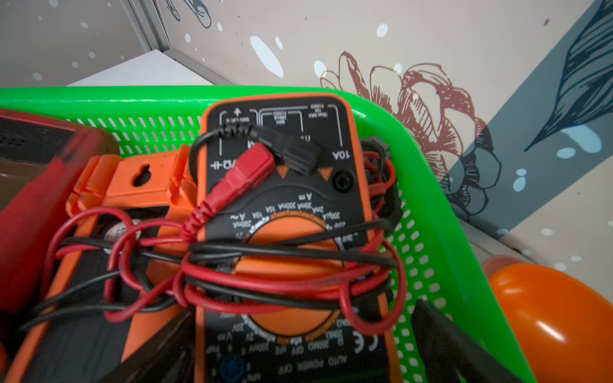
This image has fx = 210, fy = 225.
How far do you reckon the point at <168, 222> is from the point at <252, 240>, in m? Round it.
They're about 0.06 metres apart.
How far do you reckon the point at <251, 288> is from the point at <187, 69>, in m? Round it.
They're about 0.40 metres apart.
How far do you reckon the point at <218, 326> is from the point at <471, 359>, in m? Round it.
They're about 0.08 metres apart.
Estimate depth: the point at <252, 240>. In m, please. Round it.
Depth: 0.09 metres.
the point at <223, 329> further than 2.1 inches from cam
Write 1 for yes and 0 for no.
1
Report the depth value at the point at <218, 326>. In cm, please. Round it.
Roughly 8 centimetres.
